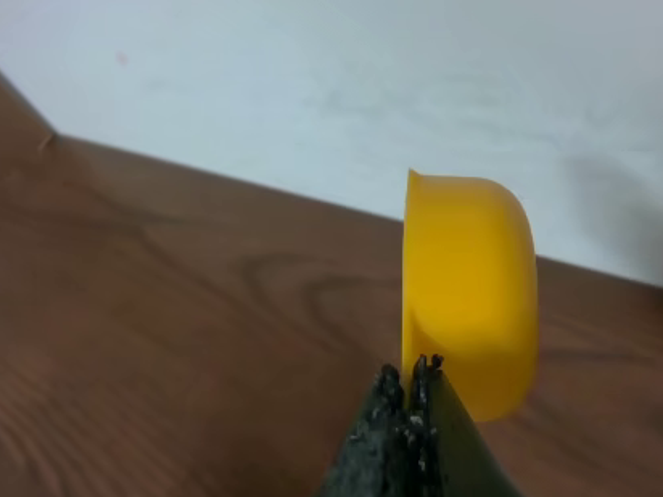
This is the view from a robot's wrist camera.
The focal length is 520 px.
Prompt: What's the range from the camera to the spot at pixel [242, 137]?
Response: That's 22.4 inches.

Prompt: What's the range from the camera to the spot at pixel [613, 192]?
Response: That's 13.3 inches.

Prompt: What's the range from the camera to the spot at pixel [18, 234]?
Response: That's 29.4 inches.

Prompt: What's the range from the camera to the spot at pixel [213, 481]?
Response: That's 16.8 inches.

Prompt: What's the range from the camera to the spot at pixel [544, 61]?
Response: That's 11.6 inches.

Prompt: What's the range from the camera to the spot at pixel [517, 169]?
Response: That's 14.7 inches.

